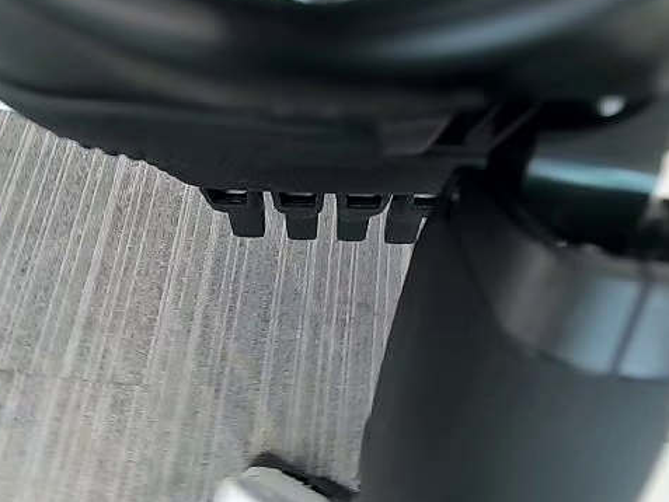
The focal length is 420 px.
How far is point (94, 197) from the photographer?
0.657m

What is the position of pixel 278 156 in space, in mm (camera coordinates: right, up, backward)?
(-9, 15, -67)

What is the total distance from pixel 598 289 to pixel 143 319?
648 mm

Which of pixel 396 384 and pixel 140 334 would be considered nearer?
pixel 396 384

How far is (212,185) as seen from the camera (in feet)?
0.310

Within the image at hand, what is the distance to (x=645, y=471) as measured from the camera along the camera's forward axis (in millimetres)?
51

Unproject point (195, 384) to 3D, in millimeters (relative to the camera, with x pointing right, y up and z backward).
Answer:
(-200, -193, -585)

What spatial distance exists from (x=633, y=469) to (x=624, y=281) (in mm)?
25

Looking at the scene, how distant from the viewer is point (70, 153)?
2.220 feet

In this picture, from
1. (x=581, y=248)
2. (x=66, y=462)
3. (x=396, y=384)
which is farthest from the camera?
(x=66, y=462)

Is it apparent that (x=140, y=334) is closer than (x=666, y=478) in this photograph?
No

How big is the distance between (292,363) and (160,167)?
569mm

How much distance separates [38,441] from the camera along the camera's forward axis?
547 mm

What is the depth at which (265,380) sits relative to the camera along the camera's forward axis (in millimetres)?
601

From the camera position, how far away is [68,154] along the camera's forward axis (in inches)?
26.57

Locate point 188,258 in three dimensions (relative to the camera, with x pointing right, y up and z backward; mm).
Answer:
(-228, -12, -646)

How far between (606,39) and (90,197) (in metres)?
0.739

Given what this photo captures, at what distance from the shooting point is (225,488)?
12.82 inches

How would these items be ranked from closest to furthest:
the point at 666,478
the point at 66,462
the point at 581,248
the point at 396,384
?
the point at 581,248 → the point at 396,384 → the point at 666,478 → the point at 66,462

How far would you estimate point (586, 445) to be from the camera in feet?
0.156

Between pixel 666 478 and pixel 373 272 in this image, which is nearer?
pixel 666 478

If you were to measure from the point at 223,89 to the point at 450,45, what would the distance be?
26mm

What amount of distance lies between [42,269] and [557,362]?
0.725 m
